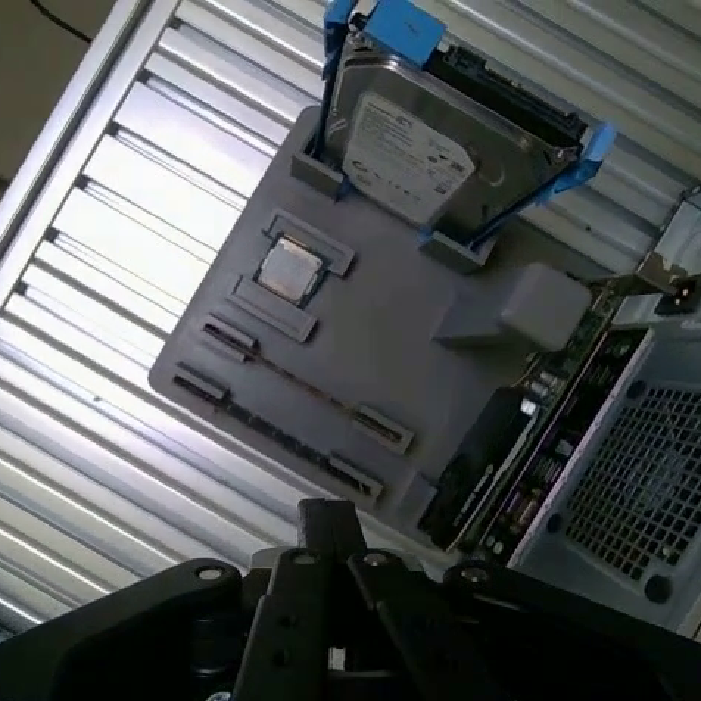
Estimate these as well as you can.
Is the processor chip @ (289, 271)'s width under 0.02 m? No
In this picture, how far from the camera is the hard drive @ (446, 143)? About 24.9 cm
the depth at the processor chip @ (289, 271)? About 35.6 cm
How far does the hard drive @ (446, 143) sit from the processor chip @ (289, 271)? About 13.2 cm
